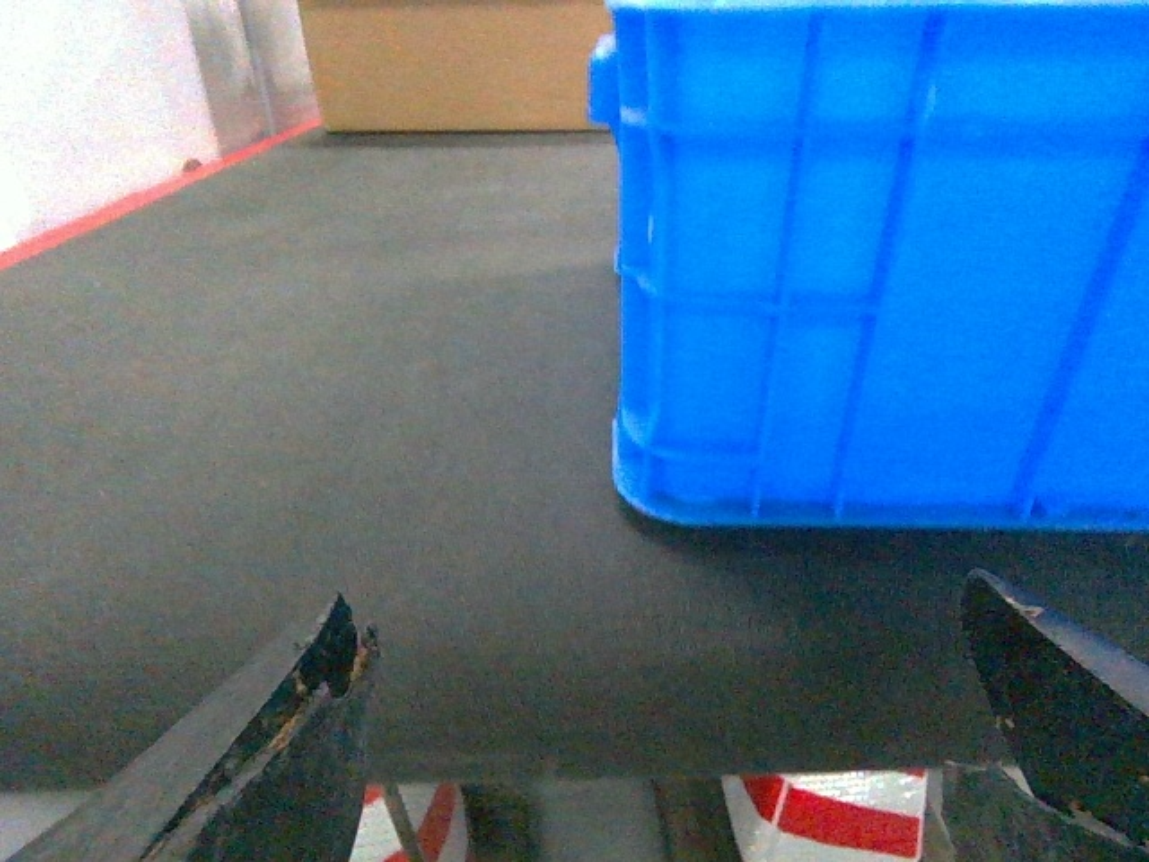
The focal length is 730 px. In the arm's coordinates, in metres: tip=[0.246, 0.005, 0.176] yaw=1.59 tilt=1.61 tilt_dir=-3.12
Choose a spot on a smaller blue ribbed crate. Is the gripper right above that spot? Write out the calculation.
Smaller blue ribbed crate: at (884, 219)
Going straight down, the gripper lands: below the image
Offset right in the image ≈ 0.068 m
Offset up in the image ≈ 0.115 m
Image right, in the arm's axes = (cos(yaw), sin(yaw)) = (cos(1.59), sin(1.59)) = (-0.019, 1.000)
Image up, in the arm's axes = (-sin(yaw), cos(yaw)) = (-1.000, -0.019)
Move = offset right · image right + offset up · image up = 0.068 · (-0.019, 1.000) + 0.115 · (-1.000, -0.019) = (-0.116, 0.066) m
Target = tip + move = (0.246, 0.005) + (-0.116, 0.066) = (0.130, 0.071) m
Length of the move = √((-0.116)² + 0.066²) = 0.133 m
Lined up (within 0.02 m)? 0.133 ≥ 0.02, so no
